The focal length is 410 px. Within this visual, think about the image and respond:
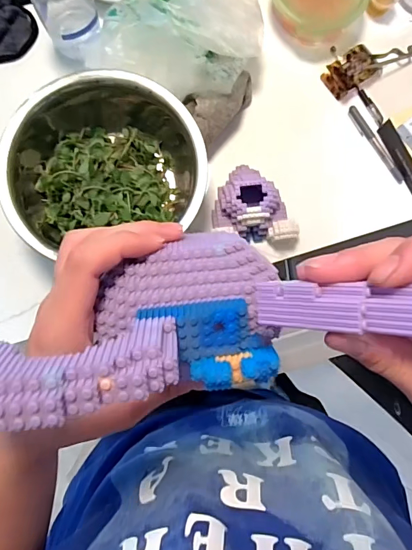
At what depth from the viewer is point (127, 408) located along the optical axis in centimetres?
24.5

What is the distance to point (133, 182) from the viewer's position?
558 mm

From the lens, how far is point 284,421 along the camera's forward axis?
1.273 ft

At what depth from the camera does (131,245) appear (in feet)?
0.724

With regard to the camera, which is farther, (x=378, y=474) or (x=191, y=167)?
(x=191, y=167)

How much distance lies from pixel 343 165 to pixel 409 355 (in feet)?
1.737

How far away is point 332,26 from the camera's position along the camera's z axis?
609 mm

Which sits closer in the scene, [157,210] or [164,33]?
[164,33]

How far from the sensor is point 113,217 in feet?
1.765

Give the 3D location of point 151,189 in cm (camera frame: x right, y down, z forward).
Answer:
(-7.6, -12.4, 56.6)

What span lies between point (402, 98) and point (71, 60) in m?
0.525

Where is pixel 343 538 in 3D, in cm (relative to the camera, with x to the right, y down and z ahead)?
(8.3, 15.5, 25.3)

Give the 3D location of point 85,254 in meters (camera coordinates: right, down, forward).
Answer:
(-0.063, -0.012, 0.214)

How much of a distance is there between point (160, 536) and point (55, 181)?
16.92 inches

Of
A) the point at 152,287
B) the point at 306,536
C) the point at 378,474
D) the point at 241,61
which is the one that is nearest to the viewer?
the point at 152,287

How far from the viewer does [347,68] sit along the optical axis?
0.596 m

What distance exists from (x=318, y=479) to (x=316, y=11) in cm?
64.4

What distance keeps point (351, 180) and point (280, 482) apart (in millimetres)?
485

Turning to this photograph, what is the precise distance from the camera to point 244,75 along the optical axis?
574 millimetres

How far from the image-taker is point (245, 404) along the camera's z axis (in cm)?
42.5

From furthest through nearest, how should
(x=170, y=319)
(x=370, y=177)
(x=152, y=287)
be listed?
(x=370, y=177) → (x=152, y=287) → (x=170, y=319)

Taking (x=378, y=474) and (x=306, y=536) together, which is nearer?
(x=306, y=536)

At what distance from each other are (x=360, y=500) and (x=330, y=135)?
20.73 inches
